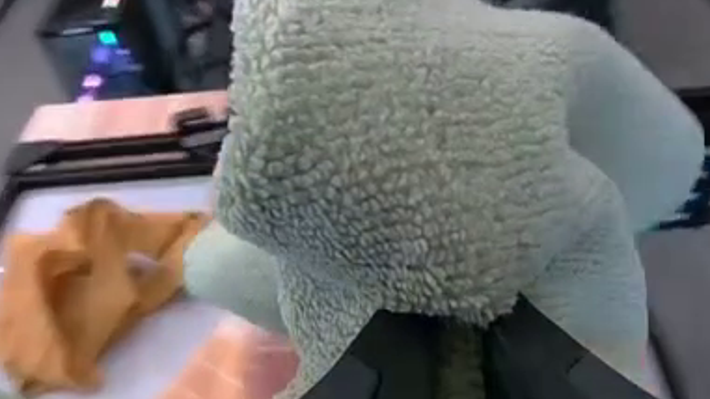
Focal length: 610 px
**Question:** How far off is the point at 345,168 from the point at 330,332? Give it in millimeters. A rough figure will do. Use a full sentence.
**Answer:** The point at 345,168 lies at a distance from the point at 330,332 of about 31 mm.

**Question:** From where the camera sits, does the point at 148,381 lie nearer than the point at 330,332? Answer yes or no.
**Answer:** No.

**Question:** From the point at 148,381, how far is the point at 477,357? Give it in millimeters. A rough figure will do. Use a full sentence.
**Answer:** A string stretched from the point at 148,381 to the point at 477,357 would measure 597 mm.

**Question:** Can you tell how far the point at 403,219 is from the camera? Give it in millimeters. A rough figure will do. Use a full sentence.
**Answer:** Seen from the camera, the point at 403,219 lies at a depth of 90 mm.

